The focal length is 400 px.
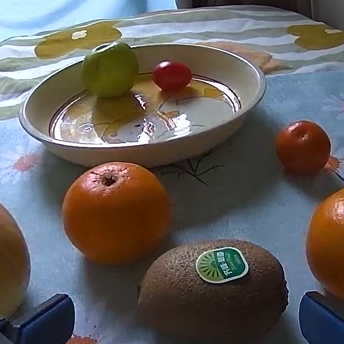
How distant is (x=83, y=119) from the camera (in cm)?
33.4

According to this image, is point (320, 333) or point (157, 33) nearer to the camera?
point (320, 333)

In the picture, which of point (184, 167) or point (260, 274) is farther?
point (184, 167)

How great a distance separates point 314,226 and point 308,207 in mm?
62

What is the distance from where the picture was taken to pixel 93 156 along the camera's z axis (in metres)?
0.248

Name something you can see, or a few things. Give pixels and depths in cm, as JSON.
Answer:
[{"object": "green fruit", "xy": [109, 70], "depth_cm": 33.4}, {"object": "cherry tomato", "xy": [172, 75], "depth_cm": 35.0}, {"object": "kiwi", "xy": [213, 298], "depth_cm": 15.0}, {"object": "cream bowl", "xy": [67, 144], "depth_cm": 24.9}]

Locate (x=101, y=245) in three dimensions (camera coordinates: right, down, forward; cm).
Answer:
(-3.5, 3.6, 19.2)

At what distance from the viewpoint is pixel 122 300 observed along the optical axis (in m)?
0.190

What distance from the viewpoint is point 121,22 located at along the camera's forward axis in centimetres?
115.1

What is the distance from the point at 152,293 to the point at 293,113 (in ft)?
0.741

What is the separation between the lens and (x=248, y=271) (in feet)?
0.508

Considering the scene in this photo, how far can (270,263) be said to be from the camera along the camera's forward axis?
161 mm

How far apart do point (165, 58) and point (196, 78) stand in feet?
0.144

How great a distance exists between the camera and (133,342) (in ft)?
0.558

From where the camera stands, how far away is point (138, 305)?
18.7 centimetres

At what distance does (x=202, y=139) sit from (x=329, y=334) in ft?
0.528

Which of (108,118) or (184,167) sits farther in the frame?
(108,118)

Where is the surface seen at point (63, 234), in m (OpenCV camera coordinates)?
(-0.066, 0.037, 0.233)
